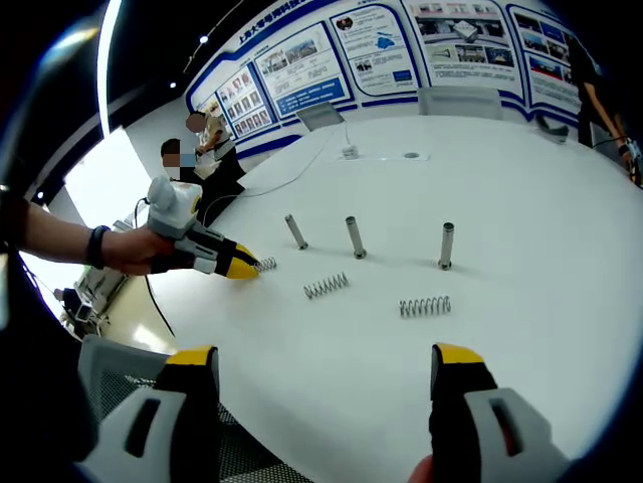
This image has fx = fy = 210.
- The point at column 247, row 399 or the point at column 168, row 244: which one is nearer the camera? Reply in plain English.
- That would be the point at column 247, row 399.
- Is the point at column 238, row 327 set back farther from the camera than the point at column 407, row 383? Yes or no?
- yes
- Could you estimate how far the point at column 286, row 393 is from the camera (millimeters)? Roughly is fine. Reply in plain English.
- Somewhere near 169 millimetres.
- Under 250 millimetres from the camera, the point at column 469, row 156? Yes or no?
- no
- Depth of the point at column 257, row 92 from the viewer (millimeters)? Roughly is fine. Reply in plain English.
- The camera is 2291 millimetres from the point at column 257, row 92.
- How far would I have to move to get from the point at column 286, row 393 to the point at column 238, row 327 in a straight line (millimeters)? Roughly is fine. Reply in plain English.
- roughly 118 millimetres
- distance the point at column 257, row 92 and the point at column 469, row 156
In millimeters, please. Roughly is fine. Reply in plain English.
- About 3068 millimetres, straight-line.
